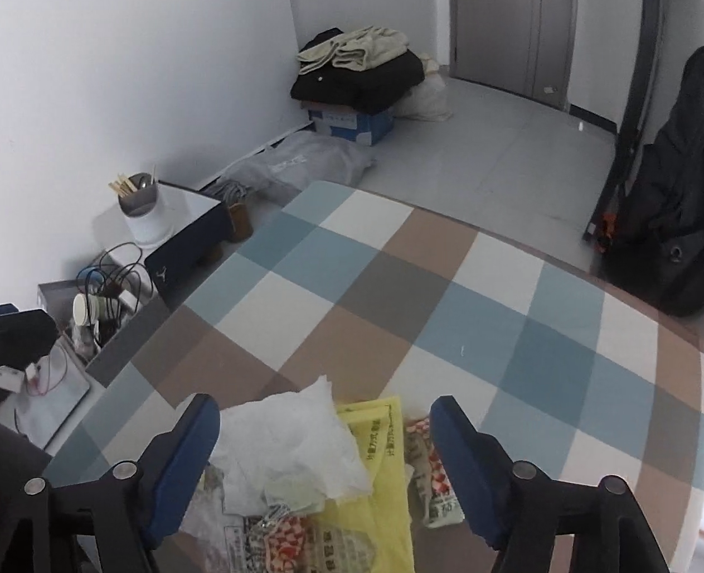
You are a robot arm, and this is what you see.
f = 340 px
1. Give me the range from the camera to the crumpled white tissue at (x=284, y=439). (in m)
Maybe 0.145 m.
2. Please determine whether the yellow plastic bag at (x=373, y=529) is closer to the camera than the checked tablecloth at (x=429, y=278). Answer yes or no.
yes
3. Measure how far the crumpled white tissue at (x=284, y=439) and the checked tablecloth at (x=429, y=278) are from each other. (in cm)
roughly 16.2 cm
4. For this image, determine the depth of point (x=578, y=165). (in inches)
Maybe 48.7 in.
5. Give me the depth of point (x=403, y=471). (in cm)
It's 14.2 cm away.
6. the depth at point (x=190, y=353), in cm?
Around 22.2 cm.
